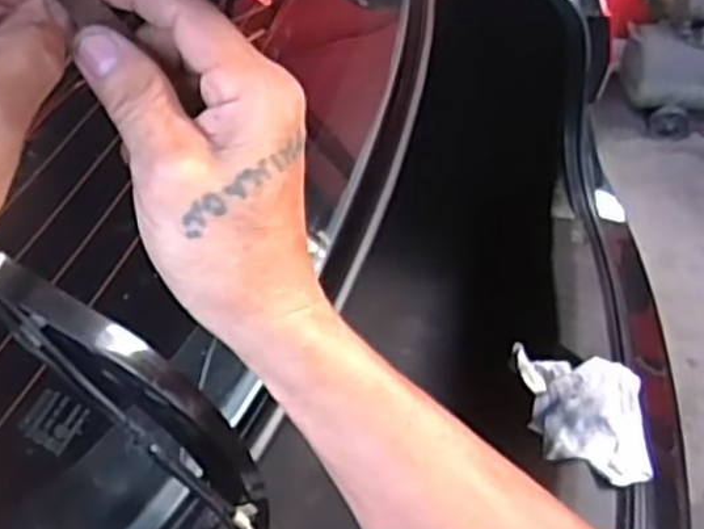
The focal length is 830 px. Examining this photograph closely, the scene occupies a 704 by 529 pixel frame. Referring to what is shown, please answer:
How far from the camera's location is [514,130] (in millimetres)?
1414

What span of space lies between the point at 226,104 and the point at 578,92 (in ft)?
3.67

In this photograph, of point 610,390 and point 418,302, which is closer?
point 610,390

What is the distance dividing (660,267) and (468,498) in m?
2.20

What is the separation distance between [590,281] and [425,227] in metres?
0.40

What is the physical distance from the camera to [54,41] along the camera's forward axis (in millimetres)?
286

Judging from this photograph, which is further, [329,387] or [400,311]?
[400,311]

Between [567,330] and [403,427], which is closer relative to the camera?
[403,427]

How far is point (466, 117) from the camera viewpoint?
1.48 m

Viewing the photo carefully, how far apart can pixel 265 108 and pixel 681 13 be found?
2.50 meters

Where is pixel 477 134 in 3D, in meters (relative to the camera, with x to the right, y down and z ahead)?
(0.221, -0.229, 1.466)

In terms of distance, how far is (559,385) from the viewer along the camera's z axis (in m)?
1.10

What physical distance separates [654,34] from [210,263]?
8.079 ft

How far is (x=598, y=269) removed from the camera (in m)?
1.26

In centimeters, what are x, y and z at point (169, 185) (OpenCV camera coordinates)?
(-6.4, -2.8, 28.9)

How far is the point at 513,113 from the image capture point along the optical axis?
1.41m

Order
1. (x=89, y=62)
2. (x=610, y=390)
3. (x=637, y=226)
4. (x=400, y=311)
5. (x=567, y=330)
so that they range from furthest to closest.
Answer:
(x=637, y=226), (x=400, y=311), (x=567, y=330), (x=610, y=390), (x=89, y=62)

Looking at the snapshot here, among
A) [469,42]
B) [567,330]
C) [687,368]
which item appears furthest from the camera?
[687,368]

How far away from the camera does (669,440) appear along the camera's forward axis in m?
1.09

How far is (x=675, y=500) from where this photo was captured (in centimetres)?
106.1

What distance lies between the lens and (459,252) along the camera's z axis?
4.962ft

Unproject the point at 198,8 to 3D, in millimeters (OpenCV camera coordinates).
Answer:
(-55, -92, 297)

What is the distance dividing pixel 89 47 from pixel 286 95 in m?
0.07
